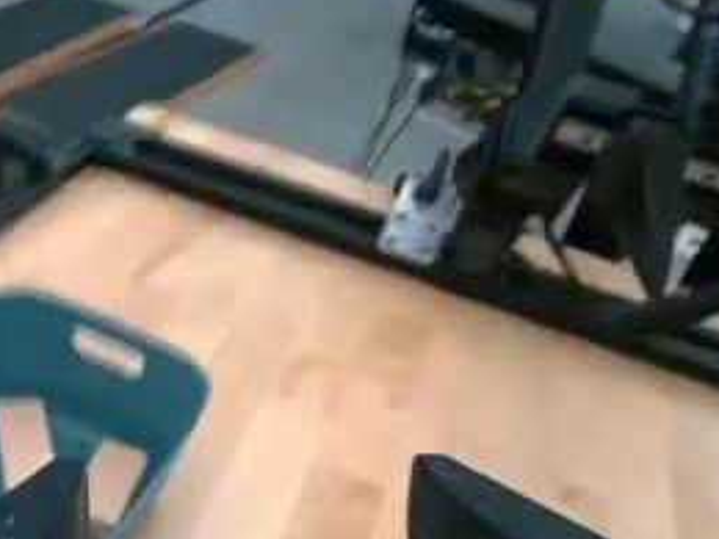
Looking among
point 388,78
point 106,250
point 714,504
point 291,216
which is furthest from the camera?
point 388,78

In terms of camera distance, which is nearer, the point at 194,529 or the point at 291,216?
the point at 194,529

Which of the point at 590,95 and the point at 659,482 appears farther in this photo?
the point at 659,482

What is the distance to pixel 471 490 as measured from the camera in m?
0.09

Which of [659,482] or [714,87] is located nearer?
[714,87]

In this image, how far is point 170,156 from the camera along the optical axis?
2.878 ft

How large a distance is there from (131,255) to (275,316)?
0.432 feet

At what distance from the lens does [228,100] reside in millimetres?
3384

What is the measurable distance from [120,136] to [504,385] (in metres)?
0.44

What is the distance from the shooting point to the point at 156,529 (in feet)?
1.60

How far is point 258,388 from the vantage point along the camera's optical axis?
628 millimetres

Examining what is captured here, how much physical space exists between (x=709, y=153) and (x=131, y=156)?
536 mm

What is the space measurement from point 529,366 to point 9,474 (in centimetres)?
44.1

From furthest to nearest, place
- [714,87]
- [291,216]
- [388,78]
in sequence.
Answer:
[388,78], [291,216], [714,87]

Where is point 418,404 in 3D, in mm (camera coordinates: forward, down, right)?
(669, 99, 40)

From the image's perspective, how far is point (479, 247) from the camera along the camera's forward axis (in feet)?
2.70

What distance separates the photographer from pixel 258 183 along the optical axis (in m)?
0.88

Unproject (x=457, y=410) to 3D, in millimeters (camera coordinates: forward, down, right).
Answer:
(677, 104, 68)

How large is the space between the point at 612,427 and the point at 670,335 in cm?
15.0

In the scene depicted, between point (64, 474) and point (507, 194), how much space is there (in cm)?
73.4

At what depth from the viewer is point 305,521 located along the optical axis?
0.53 m

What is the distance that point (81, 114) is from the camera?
9.709 ft

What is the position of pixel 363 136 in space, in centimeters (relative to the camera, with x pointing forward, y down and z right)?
(344.4, -48.7, -0.6)
